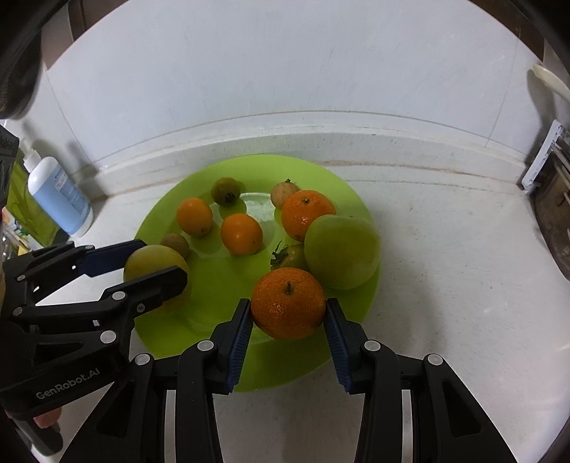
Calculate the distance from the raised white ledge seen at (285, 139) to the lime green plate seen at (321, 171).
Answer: Roughly 5.4 centimetres in a straight line.
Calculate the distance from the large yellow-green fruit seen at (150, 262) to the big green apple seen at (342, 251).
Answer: Roughly 11.8 centimetres in a straight line.
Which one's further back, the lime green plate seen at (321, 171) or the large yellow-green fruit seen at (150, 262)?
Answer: That's the lime green plate.
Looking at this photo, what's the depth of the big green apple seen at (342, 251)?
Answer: 11.6 centimetres or so.
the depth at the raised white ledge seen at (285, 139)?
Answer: Estimated at 21.4 centimetres.
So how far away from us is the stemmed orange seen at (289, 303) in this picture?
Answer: Approximately 10.1 centimetres.
